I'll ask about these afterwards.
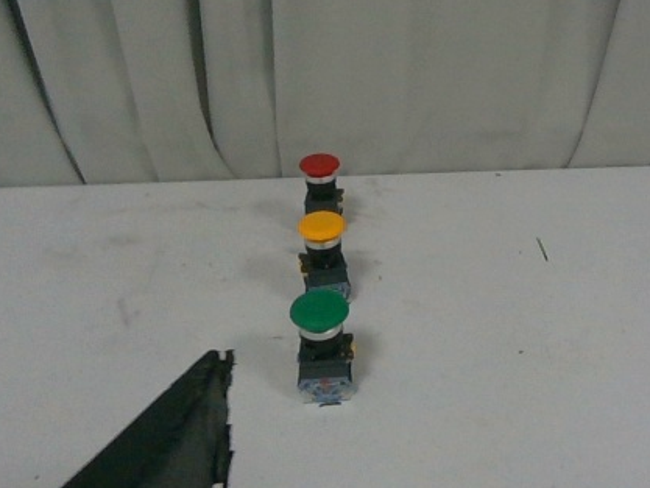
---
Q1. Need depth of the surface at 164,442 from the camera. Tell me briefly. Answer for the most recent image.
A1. Depth: 3 inches.

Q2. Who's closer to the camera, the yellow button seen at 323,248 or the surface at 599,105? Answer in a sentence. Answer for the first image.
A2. The yellow button seen at 323,248 is closer.

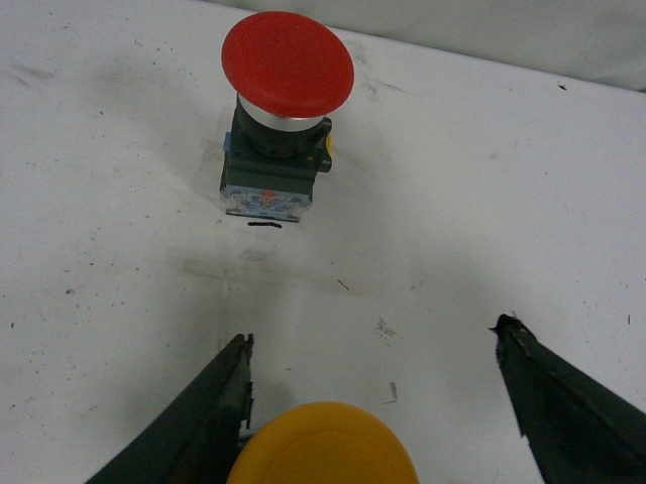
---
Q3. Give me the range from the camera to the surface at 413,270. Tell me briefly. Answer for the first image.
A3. Looks like 22 inches.

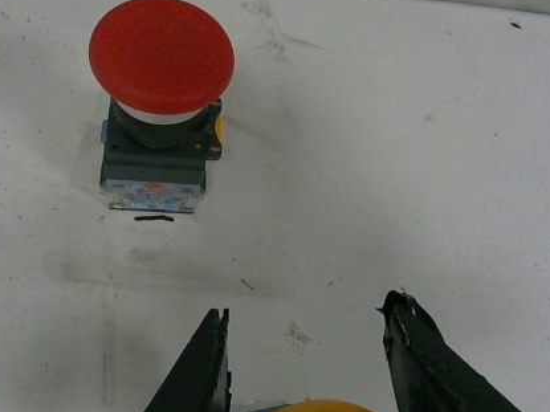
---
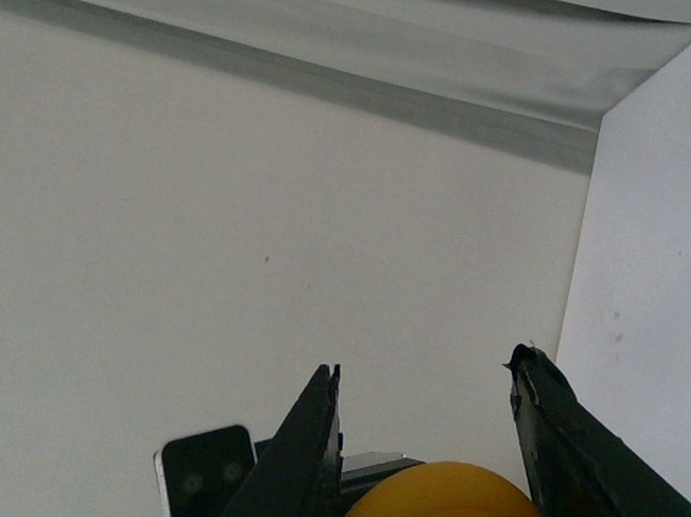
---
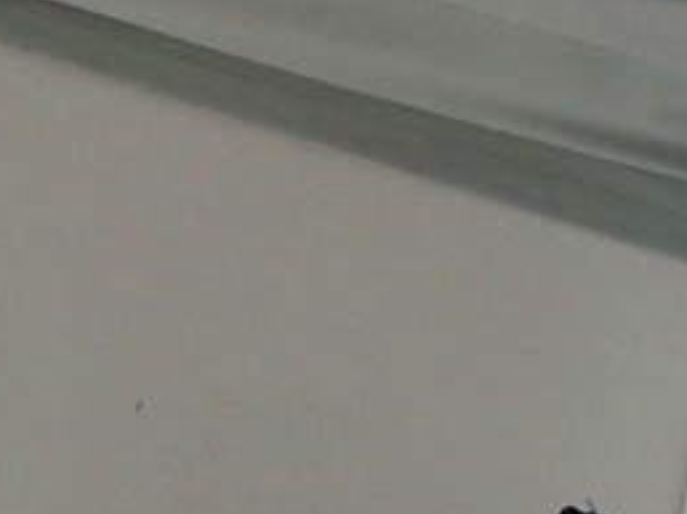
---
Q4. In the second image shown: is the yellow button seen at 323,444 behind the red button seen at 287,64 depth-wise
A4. no

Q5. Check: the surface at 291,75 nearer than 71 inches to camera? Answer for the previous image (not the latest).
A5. yes

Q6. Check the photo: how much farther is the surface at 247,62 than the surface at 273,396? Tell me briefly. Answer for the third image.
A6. Roughly 2 inches farther from the camera.

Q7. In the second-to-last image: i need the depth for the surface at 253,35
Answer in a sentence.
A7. The depth is 31 inches.

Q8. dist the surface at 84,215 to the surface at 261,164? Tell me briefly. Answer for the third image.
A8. approx 3 inches

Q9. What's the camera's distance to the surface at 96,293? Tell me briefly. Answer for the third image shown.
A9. Around 7 inches.

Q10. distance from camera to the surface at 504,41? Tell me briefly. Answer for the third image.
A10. Close to 11 inches.

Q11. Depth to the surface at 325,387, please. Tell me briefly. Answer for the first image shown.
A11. 17 inches, roughly.

